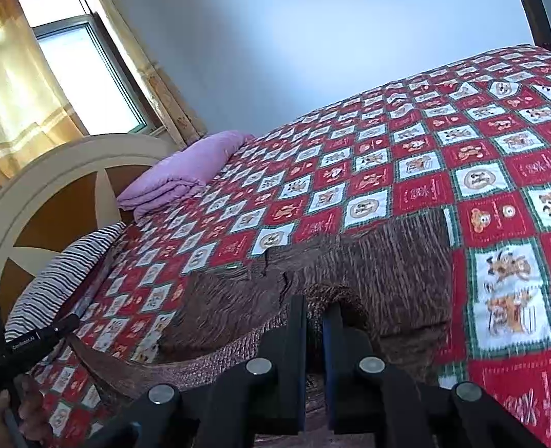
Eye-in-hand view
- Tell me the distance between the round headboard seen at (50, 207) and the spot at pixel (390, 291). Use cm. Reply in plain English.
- From the round headboard seen at (50, 207) to the spot at pixel (390, 291) it is 138.0 cm.
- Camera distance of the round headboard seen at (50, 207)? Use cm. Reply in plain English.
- The round headboard seen at (50, 207) is at a depth of 111.8 cm.
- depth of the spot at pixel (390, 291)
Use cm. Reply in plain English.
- From the viewpoint of this photo, the spot at pixel (390, 291) is 32.1 cm away.
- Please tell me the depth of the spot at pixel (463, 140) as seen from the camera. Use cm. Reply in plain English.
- Measured from the camera, the spot at pixel (463, 140) is 49.9 cm away.
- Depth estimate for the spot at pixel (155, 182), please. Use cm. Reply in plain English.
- Along the camera's viewing axis, the spot at pixel (155, 182) is 123.1 cm out.
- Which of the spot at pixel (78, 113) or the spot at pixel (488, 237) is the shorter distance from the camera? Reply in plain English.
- Between the spot at pixel (78, 113) and the spot at pixel (488, 237), the lens is nearest to the spot at pixel (488, 237).
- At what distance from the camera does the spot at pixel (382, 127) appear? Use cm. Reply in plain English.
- Along the camera's viewing axis, the spot at pixel (382, 127) is 76.8 cm out.
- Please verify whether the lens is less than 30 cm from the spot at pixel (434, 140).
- no
